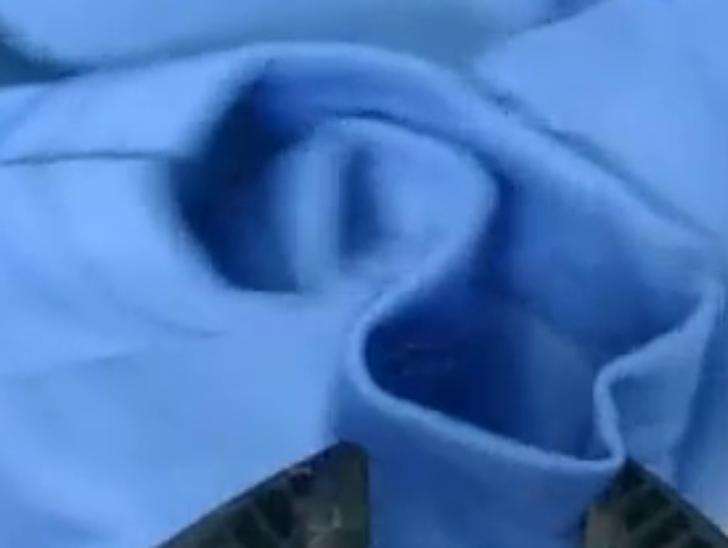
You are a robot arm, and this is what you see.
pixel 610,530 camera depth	11.8 centimeters
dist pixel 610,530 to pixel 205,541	3.9 centimeters
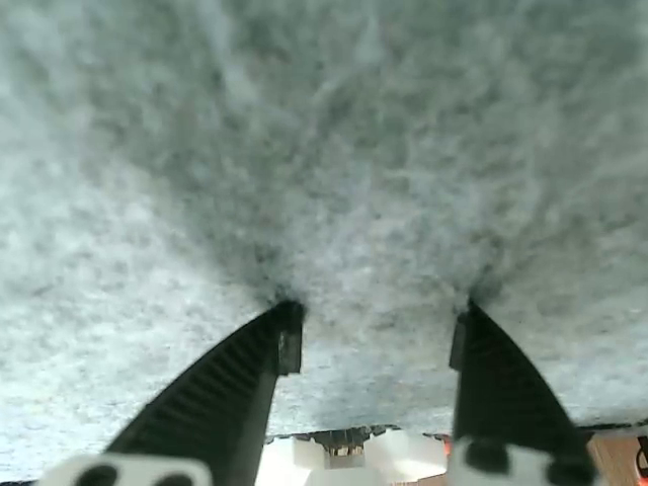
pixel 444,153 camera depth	8.0 centimeters
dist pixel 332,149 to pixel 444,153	2.0 centimeters
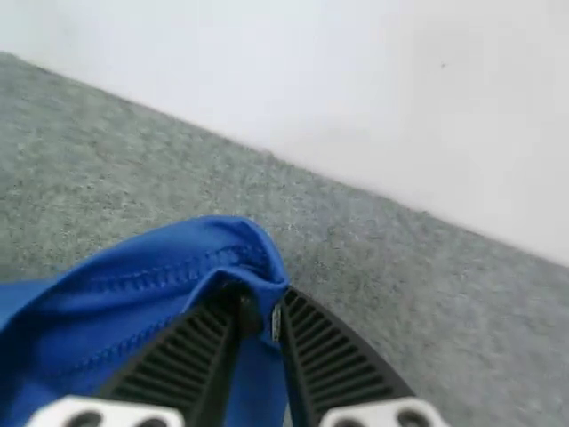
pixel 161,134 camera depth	30.6 centimeters
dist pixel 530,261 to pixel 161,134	31.6 centimeters
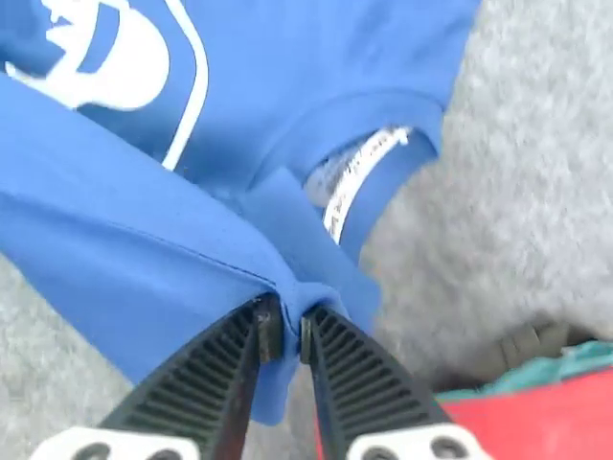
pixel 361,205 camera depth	20.2 centimeters
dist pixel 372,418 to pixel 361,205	12.8 centimeters
